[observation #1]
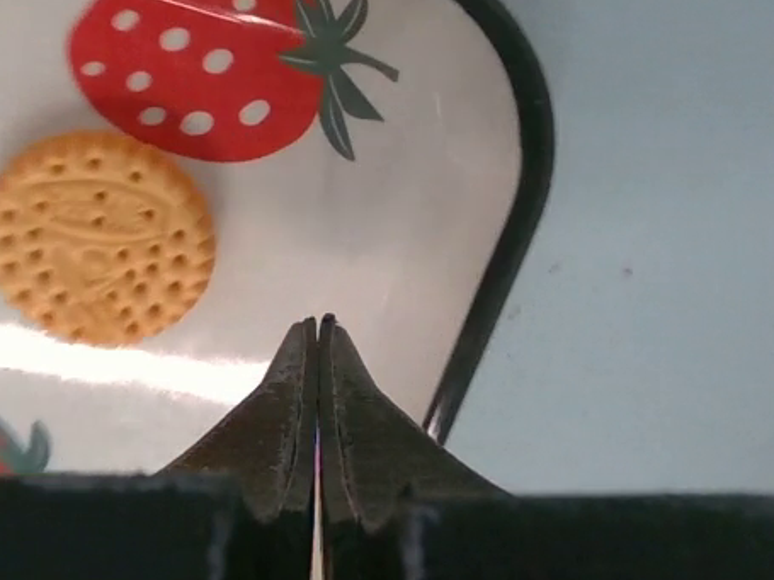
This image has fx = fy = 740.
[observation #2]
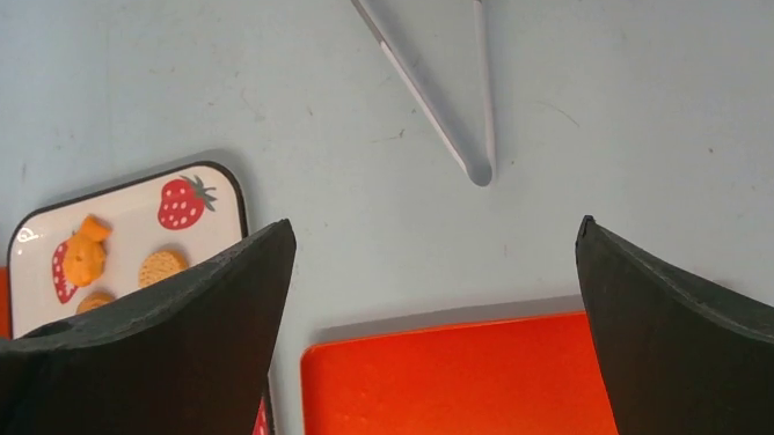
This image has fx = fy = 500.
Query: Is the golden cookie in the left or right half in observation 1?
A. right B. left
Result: B
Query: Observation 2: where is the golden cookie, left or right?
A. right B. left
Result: B
